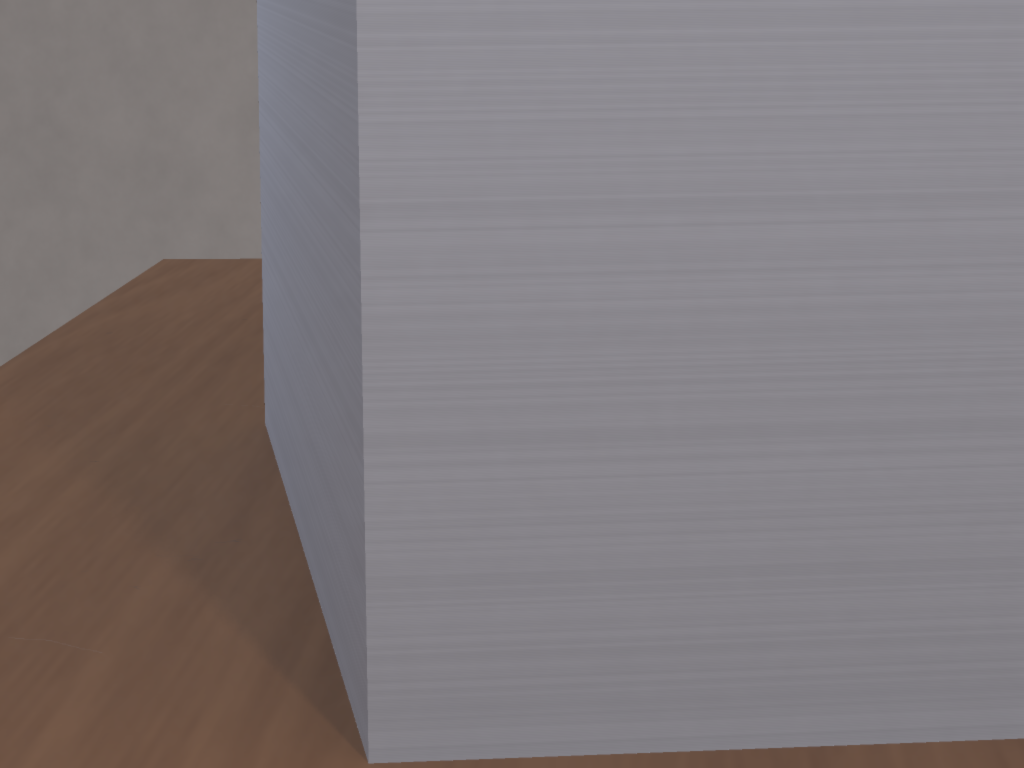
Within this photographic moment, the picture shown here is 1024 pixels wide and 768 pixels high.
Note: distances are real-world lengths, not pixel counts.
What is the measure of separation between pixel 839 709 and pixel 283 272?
215 mm

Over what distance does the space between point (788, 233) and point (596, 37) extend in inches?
1.35

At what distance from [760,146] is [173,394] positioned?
0.364 metres

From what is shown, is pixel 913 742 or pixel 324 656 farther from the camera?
pixel 324 656

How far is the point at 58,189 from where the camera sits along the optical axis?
389.4 centimetres

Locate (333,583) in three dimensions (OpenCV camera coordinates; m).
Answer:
(-0.026, 0.029, 0.480)

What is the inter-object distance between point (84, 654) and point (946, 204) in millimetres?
147

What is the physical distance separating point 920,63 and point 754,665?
0.078 metres

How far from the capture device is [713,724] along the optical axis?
42.0cm

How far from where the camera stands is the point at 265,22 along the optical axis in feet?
2.163

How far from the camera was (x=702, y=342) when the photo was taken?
0.413 meters

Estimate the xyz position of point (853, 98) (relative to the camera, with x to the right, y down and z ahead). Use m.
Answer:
(0.042, -0.035, 0.412)

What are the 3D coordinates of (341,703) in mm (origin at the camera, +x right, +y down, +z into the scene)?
(-23, 43, 448)

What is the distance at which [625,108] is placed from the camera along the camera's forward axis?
0.409 metres

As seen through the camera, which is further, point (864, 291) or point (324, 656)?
point (324, 656)

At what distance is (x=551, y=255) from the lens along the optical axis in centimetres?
41.0

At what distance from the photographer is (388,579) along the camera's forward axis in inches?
16.25

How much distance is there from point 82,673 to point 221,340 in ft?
1.297

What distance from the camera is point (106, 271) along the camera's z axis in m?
3.885

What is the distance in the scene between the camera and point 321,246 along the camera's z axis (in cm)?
48.8
